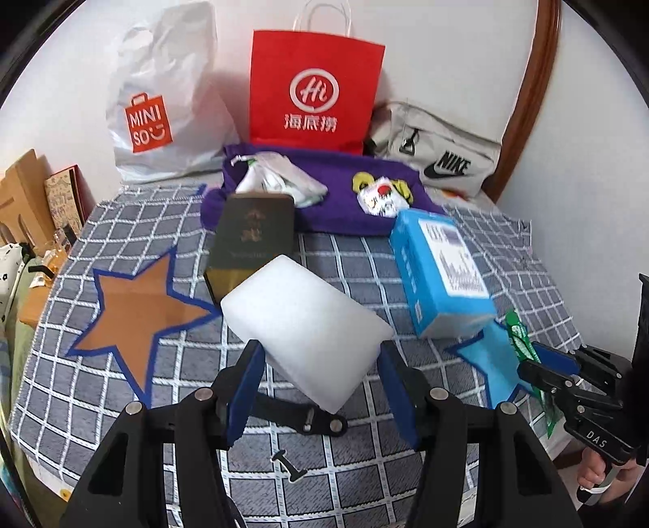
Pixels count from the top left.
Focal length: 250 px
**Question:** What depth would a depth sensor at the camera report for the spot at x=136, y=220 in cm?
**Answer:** 30cm.

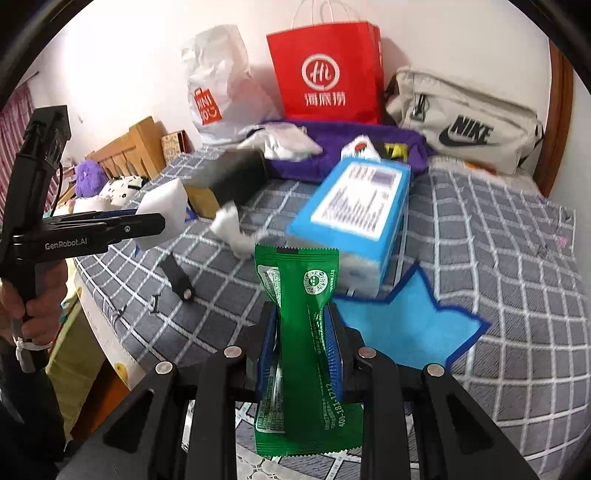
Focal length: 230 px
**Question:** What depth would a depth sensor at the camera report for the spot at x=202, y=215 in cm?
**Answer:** 33cm.

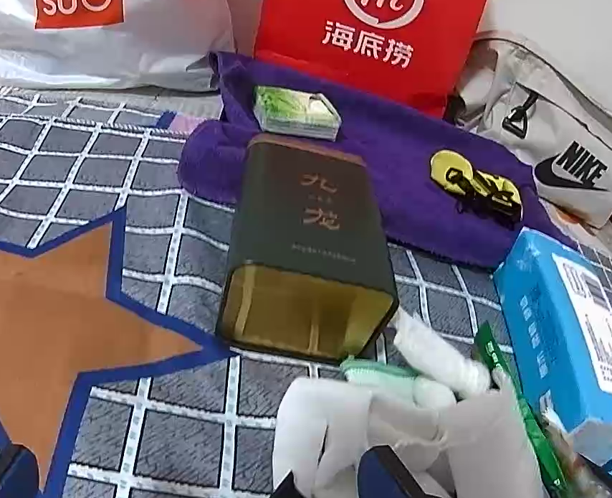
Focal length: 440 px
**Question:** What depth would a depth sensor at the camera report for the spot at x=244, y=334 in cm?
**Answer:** 22cm.

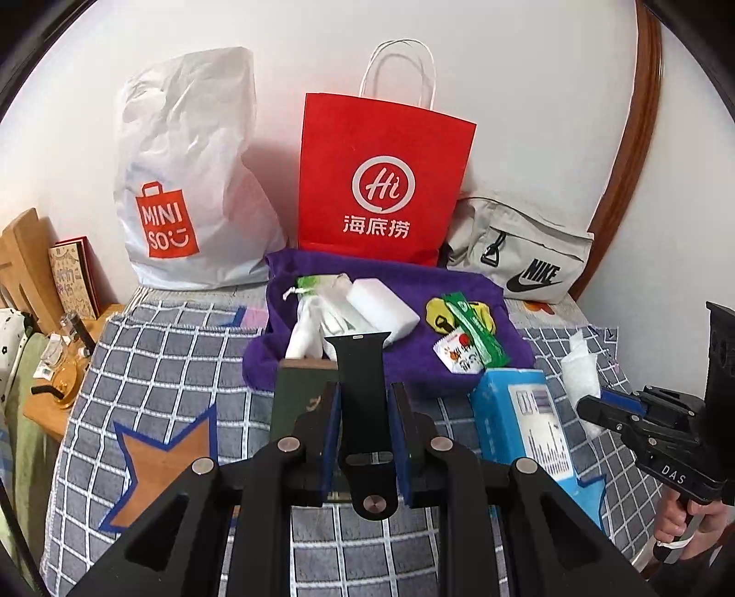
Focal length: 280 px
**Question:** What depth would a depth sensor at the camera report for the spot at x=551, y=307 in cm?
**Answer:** 50cm.

